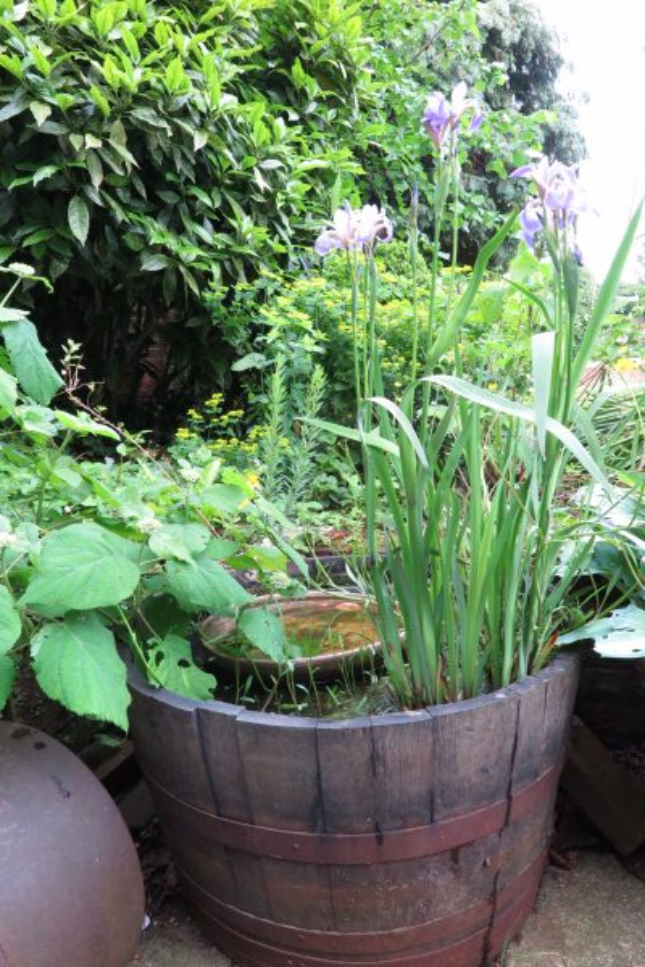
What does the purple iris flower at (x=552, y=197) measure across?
0.4 ft
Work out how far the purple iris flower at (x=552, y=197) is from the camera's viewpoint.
3.9 ft
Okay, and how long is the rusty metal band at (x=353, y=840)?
1.9 ft
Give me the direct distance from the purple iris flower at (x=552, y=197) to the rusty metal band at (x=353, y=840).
3.1 ft
